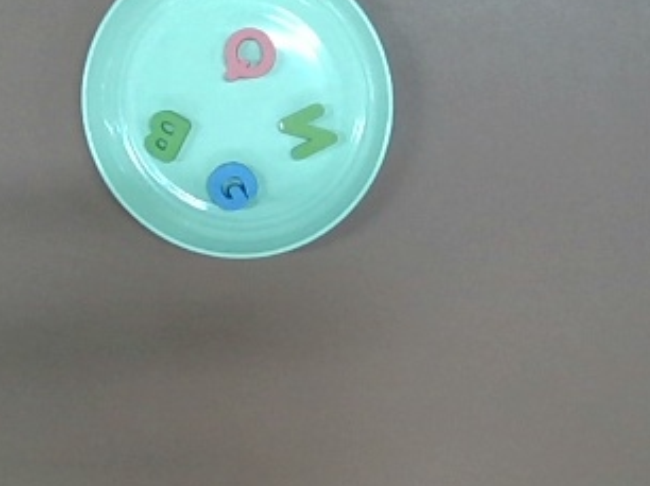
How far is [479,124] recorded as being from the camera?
546 millimetres

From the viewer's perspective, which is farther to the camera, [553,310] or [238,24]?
[553,310]

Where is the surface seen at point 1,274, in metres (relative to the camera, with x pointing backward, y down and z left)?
(-0.573, 0.022, 0.226)

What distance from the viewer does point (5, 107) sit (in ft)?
1.800

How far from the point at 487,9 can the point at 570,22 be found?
55 mm

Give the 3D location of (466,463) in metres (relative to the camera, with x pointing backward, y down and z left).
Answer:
(-0.598, 0.160, -0.102)

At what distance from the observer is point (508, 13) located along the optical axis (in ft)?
1.742

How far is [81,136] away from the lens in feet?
1.811

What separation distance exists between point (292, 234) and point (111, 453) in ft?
0.705

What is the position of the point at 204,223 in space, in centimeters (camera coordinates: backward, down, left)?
(-55.2, -1.3, 8.0)

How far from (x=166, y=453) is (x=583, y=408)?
30.2cm

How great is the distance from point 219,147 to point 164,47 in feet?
0.242

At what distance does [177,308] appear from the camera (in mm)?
576

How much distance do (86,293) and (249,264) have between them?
11.7 centimetres

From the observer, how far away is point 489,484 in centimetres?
60.2

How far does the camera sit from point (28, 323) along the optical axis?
0.580m

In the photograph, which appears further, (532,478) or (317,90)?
(532,478)

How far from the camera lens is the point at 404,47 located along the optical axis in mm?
537

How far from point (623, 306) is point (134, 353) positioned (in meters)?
0.344

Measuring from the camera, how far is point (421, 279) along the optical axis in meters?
0.569

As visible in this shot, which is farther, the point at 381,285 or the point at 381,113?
the point at 381,285
